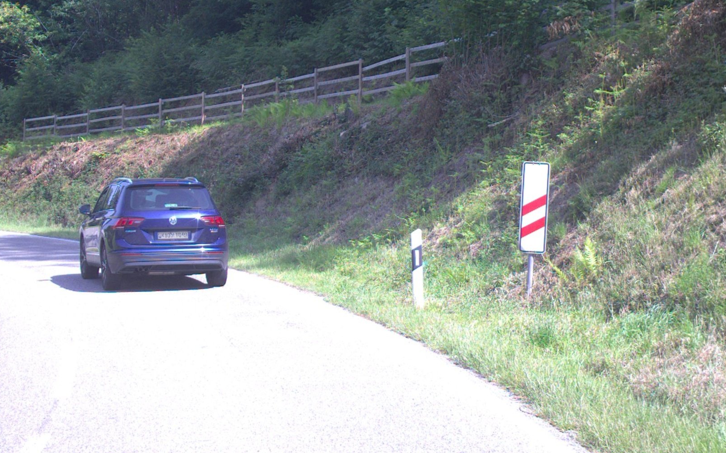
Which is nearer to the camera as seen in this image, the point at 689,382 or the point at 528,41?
the point at 689,382

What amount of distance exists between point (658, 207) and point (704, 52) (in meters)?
4.00

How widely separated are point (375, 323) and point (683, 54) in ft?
19.6

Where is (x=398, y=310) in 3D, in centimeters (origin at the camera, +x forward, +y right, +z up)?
(1777, 41, -96)

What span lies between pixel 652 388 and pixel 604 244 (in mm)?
6692

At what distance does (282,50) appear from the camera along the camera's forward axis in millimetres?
52011

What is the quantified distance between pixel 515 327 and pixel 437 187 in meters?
11.9

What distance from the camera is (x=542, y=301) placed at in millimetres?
16518

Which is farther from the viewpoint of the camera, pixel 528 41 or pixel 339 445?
pixel 528 41

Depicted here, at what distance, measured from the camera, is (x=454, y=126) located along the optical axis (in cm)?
2834

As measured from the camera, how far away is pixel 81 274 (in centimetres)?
2601

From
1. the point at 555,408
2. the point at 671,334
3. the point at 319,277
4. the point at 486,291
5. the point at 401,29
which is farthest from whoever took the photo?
the point at 401,29

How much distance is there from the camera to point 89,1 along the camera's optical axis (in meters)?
69.4

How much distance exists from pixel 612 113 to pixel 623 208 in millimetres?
4661

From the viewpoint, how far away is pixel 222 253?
21541mm

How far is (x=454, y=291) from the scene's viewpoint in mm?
18923

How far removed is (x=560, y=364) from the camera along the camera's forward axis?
12.1m

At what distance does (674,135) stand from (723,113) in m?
0.79

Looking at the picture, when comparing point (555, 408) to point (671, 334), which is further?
point (671, 334)

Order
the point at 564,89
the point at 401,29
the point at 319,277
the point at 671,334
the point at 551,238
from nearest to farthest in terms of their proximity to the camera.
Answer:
the point at 671,334 < the point at 551,238 < the point at 319,277 < the point at 564,89 < the point at 401,29

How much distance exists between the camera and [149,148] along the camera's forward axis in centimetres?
4834

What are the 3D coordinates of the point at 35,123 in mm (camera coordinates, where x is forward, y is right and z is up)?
(65755, -13913, 4362)

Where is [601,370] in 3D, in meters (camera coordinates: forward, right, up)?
(11.60, 1.80, -1.08)
